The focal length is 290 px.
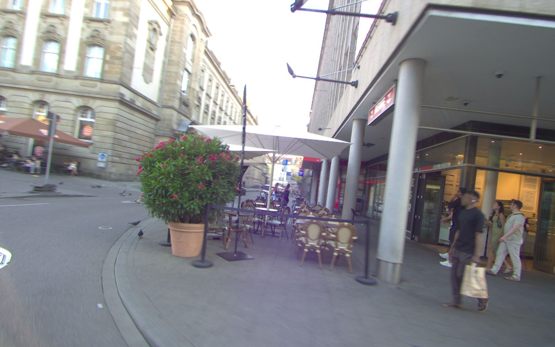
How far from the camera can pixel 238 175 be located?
17.1 ft

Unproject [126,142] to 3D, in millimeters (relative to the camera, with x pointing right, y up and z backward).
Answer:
(-13022, 3137, -24370)

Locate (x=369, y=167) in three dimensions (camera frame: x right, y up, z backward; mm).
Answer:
(6211, 887, -19535)

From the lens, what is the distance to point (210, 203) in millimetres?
4732

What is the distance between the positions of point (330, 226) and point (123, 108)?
905 inches

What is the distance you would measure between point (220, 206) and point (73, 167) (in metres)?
21.1

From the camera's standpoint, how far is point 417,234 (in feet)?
35.8

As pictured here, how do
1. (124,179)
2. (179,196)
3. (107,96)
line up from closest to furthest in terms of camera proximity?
(179,196) → (107,96) → (124,179)

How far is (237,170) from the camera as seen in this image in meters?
4.91

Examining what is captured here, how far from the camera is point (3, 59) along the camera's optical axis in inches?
942

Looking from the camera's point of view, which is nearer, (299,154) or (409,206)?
(409,206)

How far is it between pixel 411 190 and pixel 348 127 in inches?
241

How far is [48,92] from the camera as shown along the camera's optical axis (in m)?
23.0

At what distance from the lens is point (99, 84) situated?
22.9 m

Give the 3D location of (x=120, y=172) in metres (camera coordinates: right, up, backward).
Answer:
(-13.13, 0.71, -23.66)

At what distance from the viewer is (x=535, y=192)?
1182 cm

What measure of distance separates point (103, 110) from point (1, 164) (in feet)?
24.9

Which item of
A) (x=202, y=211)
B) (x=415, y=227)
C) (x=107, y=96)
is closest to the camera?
(x=202, y=211)

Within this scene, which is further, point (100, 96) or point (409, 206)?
point (100, 96)

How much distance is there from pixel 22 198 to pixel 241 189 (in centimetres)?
888

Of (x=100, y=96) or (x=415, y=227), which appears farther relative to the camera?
(x=100, y=96)

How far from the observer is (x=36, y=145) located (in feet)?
77.7

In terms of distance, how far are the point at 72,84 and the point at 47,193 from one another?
17.0m
